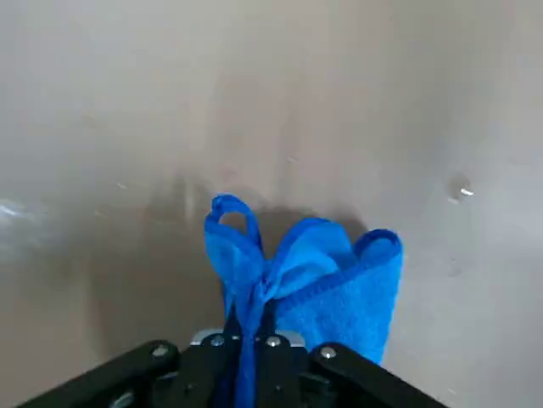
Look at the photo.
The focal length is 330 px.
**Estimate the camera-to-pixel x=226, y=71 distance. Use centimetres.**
17.0 centimeters

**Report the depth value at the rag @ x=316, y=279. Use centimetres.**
15.5 centimeters

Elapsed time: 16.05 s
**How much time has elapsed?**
16.05 s

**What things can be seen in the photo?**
A gripper, a blue cloth, a shiny surface

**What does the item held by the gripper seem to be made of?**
It seems to be made of soft, fuzzy fabric, like a microfiber or terry towel.

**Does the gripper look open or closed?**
Closed, pinching something

